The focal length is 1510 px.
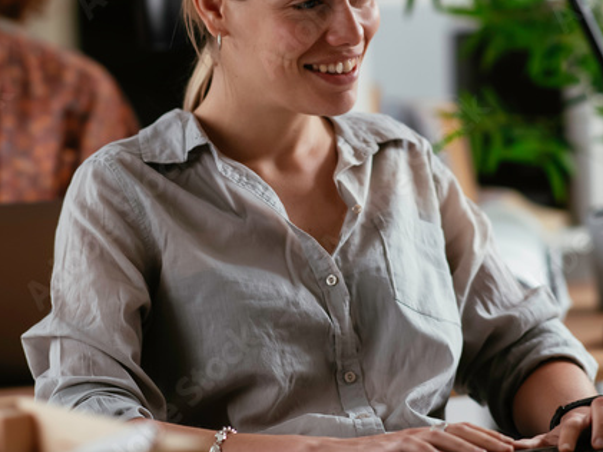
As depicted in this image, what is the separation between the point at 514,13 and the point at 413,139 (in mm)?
949

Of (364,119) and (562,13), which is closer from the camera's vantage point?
(364,119)

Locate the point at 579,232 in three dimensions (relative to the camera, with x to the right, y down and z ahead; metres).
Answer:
(0.68, 0.02, 3.72)

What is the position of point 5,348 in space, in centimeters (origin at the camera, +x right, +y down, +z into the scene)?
(-41, 17, 208)

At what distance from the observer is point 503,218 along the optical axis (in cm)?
258

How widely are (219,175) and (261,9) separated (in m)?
0.19

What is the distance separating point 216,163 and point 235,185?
4 centimetres

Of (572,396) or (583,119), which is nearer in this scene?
(572,396)

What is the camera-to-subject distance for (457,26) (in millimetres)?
3949

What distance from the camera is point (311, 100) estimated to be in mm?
1695

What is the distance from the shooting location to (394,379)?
1.68 meters

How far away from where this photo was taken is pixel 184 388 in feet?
5.38

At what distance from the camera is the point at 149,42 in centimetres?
225

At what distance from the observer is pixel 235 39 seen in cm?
174

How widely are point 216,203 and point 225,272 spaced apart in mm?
94

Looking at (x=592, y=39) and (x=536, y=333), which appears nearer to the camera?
(x=536, y=333)

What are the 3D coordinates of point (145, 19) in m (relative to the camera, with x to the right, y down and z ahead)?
(-0.23, -0.31, 2.25)

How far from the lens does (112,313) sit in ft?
5.15

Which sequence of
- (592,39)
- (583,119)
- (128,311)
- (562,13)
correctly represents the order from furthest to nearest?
(583,119), (562,13), (592,39), (128,311)

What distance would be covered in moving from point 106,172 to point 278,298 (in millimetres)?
238

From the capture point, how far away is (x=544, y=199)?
3943 mm

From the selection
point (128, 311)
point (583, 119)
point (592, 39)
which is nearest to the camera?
point (128, 311)

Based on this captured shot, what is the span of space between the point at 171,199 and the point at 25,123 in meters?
1.28
